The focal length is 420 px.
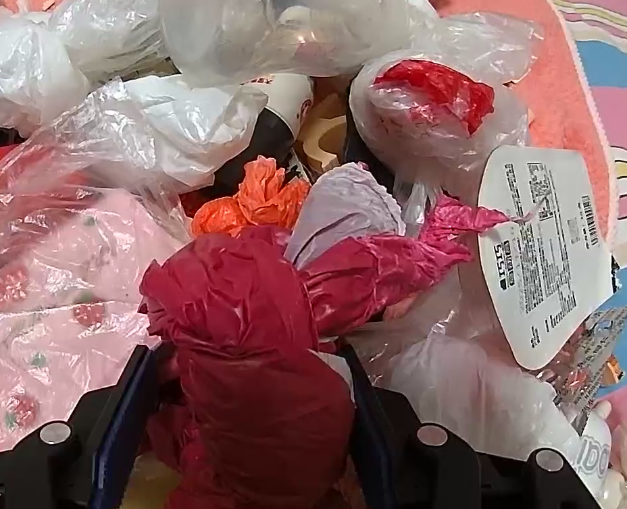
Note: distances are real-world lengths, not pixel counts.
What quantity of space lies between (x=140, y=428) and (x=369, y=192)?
0.282ft

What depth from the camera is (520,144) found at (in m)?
0.135

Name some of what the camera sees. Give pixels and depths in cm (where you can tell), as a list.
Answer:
- clear plastic cup [280, 0]
- dark red crumpled bag [253, 426]: 8.4 cm
- white printed lid [550, 258]: 13.3 cm

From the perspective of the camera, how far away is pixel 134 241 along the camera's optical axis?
5.31 inches

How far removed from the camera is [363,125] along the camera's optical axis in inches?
6.52

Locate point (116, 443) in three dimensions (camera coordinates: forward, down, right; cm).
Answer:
(7.4, 4.0, -4.0)

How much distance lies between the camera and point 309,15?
0.131 m

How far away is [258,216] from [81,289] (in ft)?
0.213

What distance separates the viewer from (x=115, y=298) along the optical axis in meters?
0.125

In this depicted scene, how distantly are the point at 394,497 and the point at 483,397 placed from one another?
0.158 feet

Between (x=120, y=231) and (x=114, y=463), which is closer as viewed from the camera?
(x=114, y=463)

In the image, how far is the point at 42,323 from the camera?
0.376 ft

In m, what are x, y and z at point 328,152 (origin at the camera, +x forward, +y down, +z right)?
(0.204, -0.051, 0.008)

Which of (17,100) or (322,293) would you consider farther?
(17,100)

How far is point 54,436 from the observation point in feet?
0.215

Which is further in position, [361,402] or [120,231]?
[120,231]

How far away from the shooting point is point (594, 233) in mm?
168

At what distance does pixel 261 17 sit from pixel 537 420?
14.7cm
